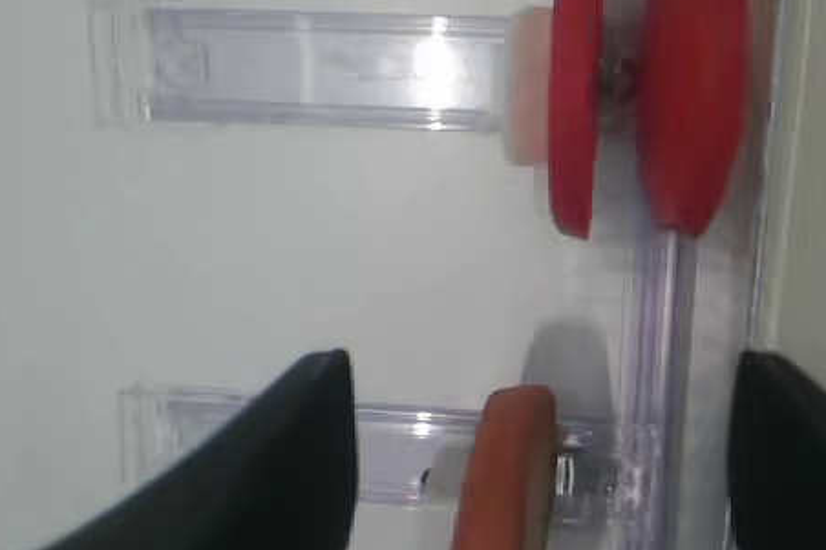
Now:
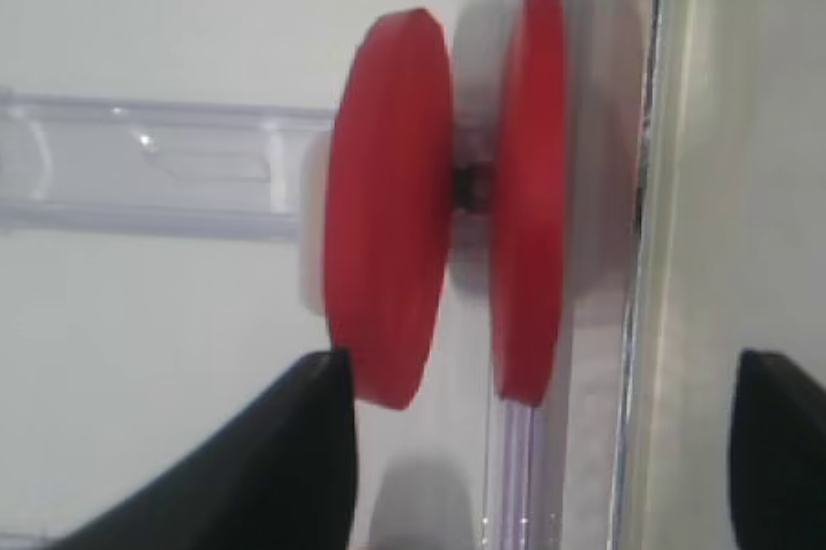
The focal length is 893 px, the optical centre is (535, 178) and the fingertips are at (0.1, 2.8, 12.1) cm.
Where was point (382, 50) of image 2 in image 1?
out of view
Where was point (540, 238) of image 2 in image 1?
[719, 92]
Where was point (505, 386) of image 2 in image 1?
[676, 217]
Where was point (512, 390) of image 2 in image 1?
[682, 219]
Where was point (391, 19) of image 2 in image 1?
out of view
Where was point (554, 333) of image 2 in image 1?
[727, 162]
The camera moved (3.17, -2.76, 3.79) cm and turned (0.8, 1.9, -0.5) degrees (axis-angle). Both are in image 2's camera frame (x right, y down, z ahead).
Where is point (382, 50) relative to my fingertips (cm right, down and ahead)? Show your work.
In image 1: out of view, so can't triangulate
Depth ≈ 16.0 cm
Right of the camera = (x - centre x) * depth / focal length = (382 - 535) * 16.0 / 893 = -2.7 cm
Down from the camera = (y - centre y) * depth / focal length = (50 - 178) * 16.0 / 893 = -2.3 cm
From the fingertips = (right, down, depth) - fingertips = (-2.7, -2.3, 16.0) - (0.1, 2.8, 12.1) = (-2.8, -5.1, 3.9) cm
Would the fingertips close on that exact spot? no
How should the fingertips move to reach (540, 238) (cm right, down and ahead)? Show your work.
In image 1: (719, 92)
Lens distortion: small
Corrected for the turn = (719, 92) rotated by (-0.8, -1.9, 0.5) degrees = (689, 107)
Disparity in x = 689 - 540 = 149 px
Pixels from centre = 689 - 535 = 154 px
Depth = (focal length * move right - pixels from centre * move ahead) / disparity = (893 * 3.17 - 154 * 3.79) / 149 = (2830.81 - 583.66) / 149 = 2247.15 / 149 = 15.1 cm
Right of the camera = (x - centre x) * depth / focal length = (540 - 535) * 15.1 / 893 = 0.1 cm
Down from the camera = (y - centre y) * depth / focal length = (238 - 178) * 15.1 / 893 = 1.0 cm
From the fingertips = (right, down, depth) - fingertips = (0.1, 1.0, 15.1) - (0.1, 2.8, 12.1) = (0.0, -1.8, 3.0) cm
Would the fingertips close on that exact spot? no
